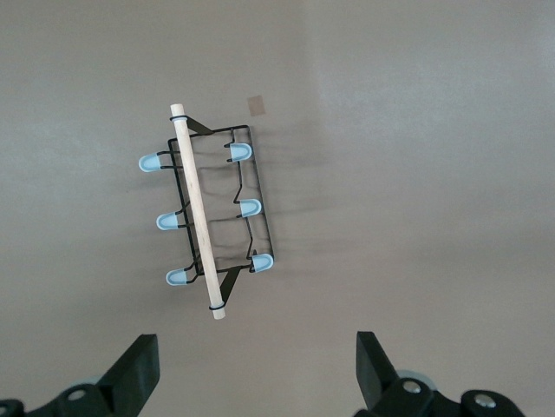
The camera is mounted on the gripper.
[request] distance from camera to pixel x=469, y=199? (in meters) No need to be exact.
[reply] Approximately 0.56 m.
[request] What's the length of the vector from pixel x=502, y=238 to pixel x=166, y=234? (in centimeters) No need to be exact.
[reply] Approximately 57 cm.
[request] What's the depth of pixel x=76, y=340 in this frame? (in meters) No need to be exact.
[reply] Approximately 0.58 m.
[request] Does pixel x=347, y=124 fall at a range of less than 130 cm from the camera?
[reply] Yes.
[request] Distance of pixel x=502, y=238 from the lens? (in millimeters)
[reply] Approximately 564 mm.
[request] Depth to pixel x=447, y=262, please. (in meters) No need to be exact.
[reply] Approximately 0.57 m.
